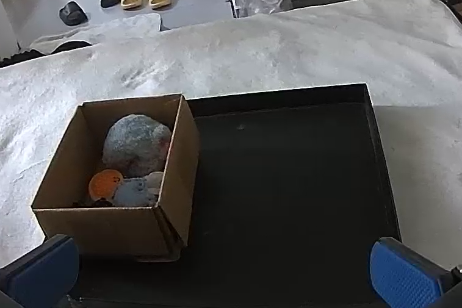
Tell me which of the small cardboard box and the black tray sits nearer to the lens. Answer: The small cardboard box is closer.
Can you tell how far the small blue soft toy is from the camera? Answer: That's 18.8 inches.
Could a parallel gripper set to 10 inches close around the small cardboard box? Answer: Yes
